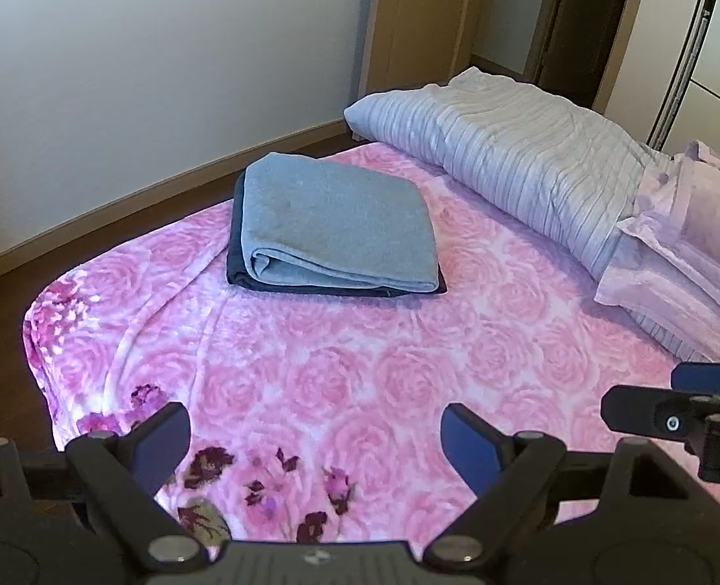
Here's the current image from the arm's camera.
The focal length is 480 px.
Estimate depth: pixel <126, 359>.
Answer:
601 mm
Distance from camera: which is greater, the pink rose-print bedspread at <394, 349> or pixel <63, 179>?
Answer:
pixel <63, 179>
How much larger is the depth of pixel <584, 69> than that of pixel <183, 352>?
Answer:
2483 mm
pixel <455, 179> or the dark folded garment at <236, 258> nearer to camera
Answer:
the dark folded garment at <236, 258>
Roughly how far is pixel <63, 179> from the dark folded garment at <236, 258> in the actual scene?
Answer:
1105 mm
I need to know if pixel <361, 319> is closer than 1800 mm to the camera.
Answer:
yes
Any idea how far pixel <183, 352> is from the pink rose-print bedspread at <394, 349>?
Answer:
298 mm
